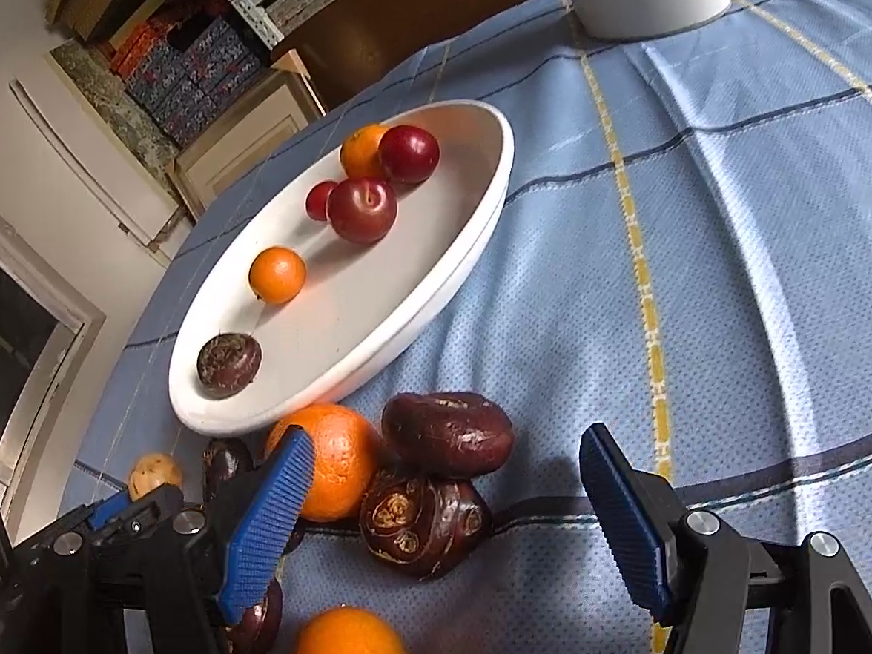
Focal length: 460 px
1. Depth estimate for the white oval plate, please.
9.3 inches, roughly.
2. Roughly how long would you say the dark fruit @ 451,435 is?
About 1.6 inches, I think.
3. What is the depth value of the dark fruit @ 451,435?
The dark fruit @ 451,435 sits about 5.1 inches away.
